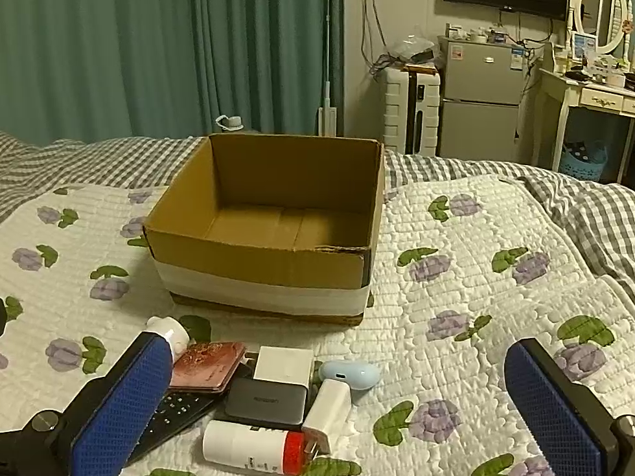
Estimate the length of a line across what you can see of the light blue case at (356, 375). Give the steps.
Real size ≈ 5.2 cm
Edges: (320, 366), (379, 381)
Size in the image = sqrt((379 - 320)^2 + (381 - 366)^2) = 61 px
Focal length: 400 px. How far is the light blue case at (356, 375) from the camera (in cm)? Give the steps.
Depth = focal length * real size / size in the image = 400 * 5.2 / 61 = 34.1 cm
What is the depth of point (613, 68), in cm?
171.0
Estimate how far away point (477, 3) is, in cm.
186.1
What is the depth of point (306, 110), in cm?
240.2
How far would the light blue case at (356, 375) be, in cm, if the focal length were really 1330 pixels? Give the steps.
Depth = focal length * real size / size in the image = 1330 * 5.2 / 61 = 113.4 cm
